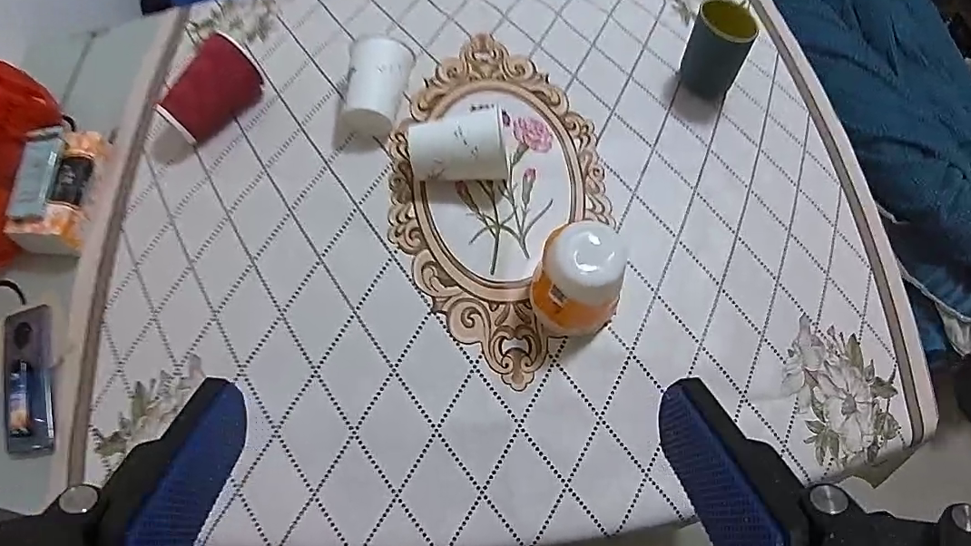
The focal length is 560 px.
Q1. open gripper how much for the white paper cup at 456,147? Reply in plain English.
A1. It's about 0.061m across.

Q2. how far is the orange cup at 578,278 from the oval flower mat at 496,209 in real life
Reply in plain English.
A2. I'd say 0.148m.

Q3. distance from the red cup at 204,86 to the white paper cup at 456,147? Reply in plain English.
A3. Around 0.280m.

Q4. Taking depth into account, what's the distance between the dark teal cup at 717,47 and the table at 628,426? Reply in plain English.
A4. roughly 0.389m

